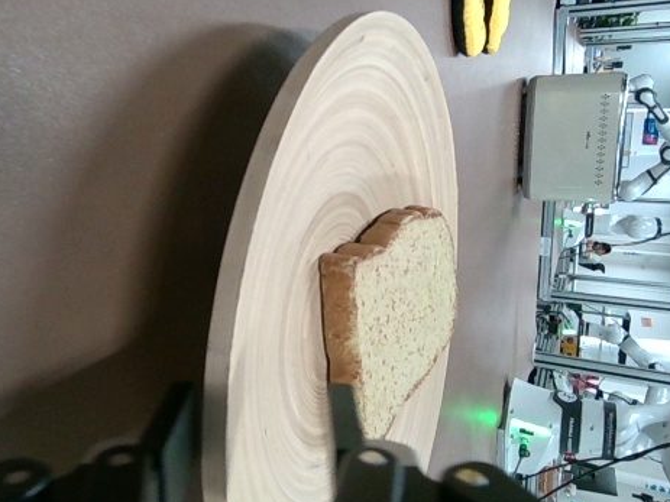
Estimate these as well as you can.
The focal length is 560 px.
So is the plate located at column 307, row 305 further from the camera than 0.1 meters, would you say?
yes

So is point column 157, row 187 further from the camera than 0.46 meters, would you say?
no

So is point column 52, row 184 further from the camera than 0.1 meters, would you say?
yes

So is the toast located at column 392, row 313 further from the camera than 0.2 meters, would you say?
yes

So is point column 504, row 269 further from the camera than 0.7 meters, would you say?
yes

